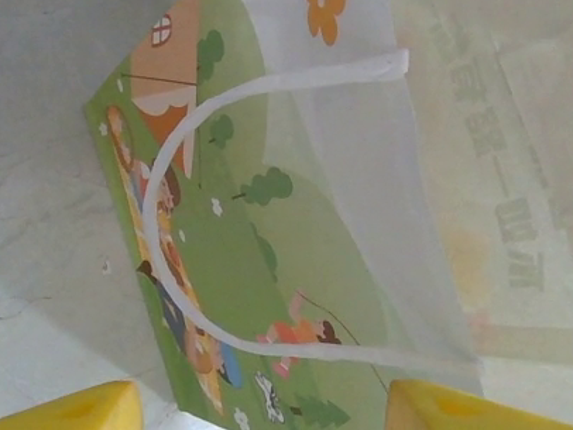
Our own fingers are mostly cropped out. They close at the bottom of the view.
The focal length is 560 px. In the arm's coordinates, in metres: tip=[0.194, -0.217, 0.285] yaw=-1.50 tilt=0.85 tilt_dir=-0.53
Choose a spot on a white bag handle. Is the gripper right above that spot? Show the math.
White bag handle: at (384, 68)
Where the gripper would land: (8, 347)
Offset right in the image ≈ 0.039 m
Offset up in the image ≈ 0.075 m
Image right, in the arm's axes = (cos(yaw), sin(yaw)) = (cos(-1.50), sin(-1.50)) = (0.071, -0.997)
Image up, in the arm's axes = (-sin(yaw), cos(yaw)) = (0.997, 0.071)
Move = offset right × image right + offset up × image up = 0.039 × (0.071, -0.997) + 0.075 × (0.997, 0.071) = (0.078, -0.034) m
Goal = tip + move = (0.194, -0.217) + (0.078, -0.034) = (0.272, -0.251) m
Distance to move = √(0.078² + (-0.034)²) = 0.085 m
Lined up (within 0.02 m)? 0.085 ≥ 0.02, so no
